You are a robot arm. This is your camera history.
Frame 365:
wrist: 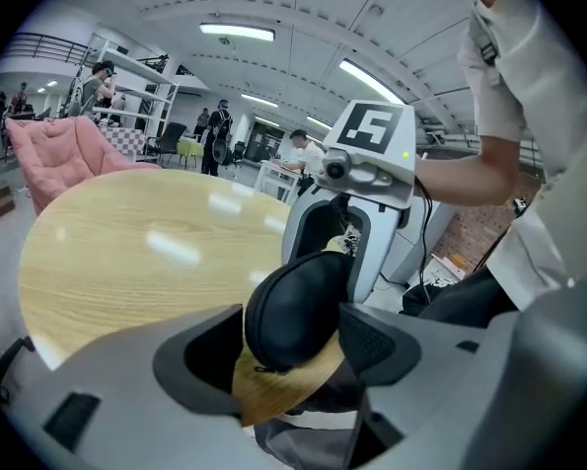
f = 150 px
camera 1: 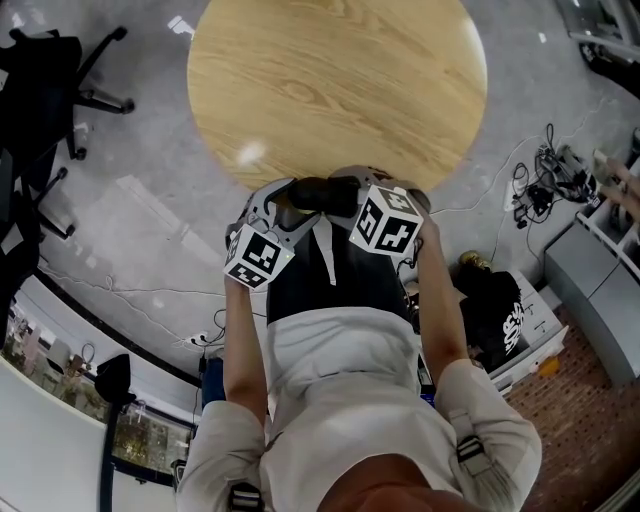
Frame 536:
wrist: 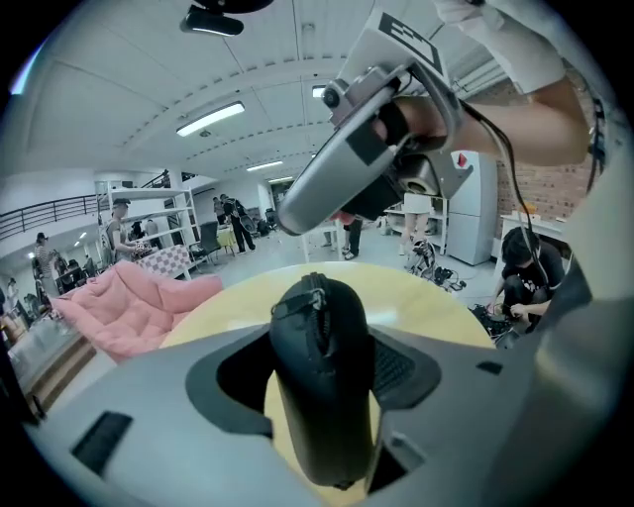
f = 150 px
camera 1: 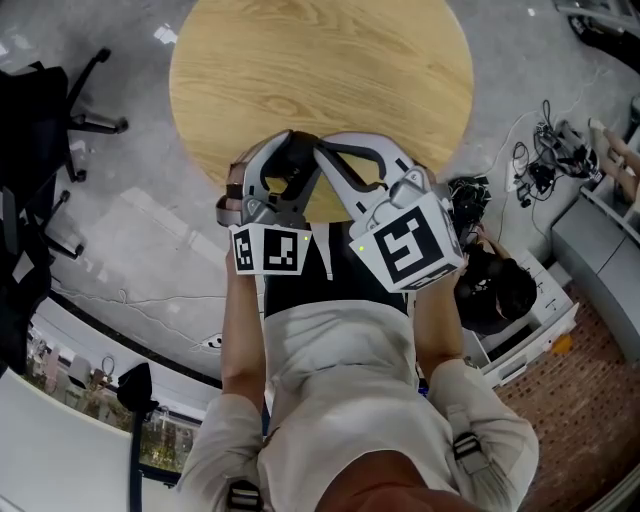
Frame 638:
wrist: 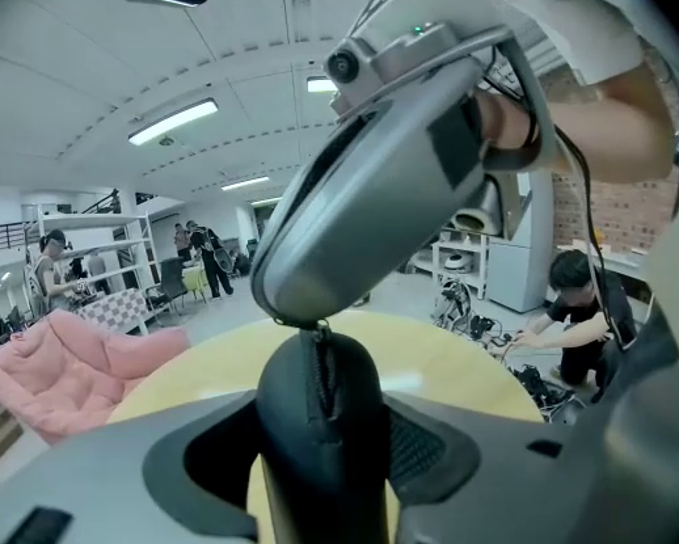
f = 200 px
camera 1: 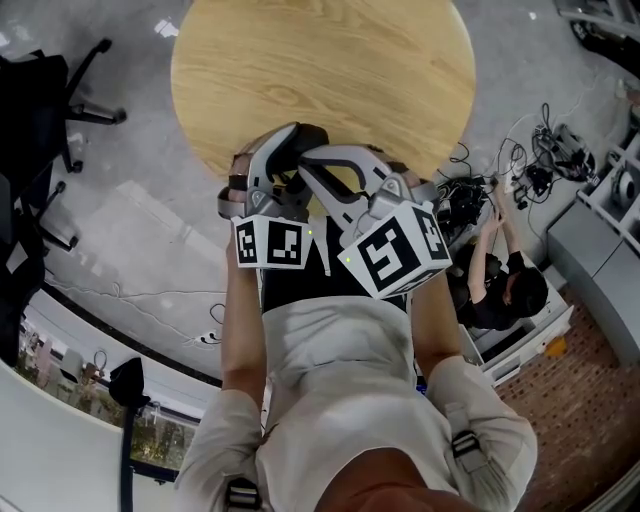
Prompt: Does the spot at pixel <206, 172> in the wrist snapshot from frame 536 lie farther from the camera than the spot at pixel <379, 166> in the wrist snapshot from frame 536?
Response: Yes

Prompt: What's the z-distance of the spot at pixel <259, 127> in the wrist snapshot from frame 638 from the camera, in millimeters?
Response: About 2904 mm

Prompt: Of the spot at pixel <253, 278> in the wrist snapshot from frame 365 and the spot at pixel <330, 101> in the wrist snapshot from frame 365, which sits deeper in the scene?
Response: The spot at pixel <330, 101> in the wrist snapshot from frame 365

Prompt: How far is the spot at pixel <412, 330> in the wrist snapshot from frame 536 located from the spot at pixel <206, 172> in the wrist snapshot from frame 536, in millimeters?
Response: About 6018 mm

